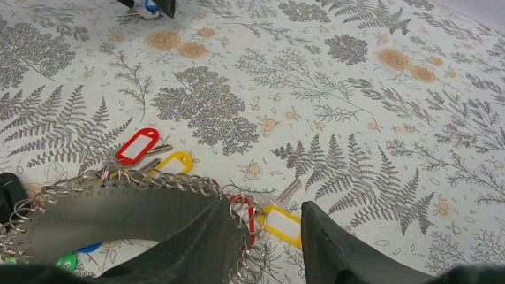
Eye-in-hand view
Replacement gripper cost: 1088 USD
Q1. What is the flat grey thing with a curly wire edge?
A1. A tray-like object

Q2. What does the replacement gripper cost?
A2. 1088 USD

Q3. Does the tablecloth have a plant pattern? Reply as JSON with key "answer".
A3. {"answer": "yes"}

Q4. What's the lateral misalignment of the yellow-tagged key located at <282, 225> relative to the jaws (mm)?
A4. right by 14

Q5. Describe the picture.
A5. Keys with colourful tags lie in and around a grey tray-like object with a curly wire edge, on a pale cloth printed with plants, with dark gripper fingers at the bottom.

